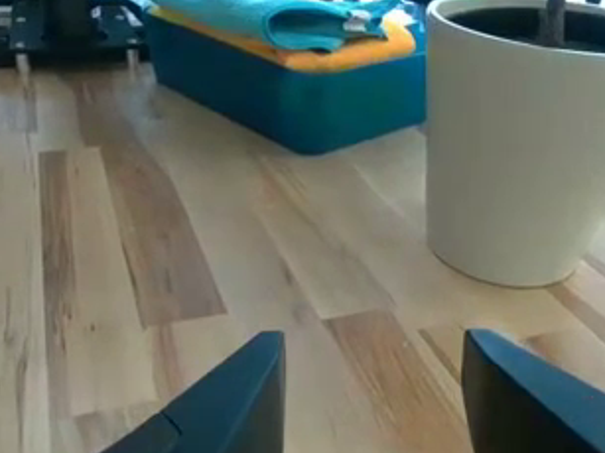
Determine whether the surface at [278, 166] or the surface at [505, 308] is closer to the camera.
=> The surface at [505, 308].
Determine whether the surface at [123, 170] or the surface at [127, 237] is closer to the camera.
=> The surface at [127, 237].
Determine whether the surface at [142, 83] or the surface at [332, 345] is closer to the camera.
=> The surface at [332, 345].
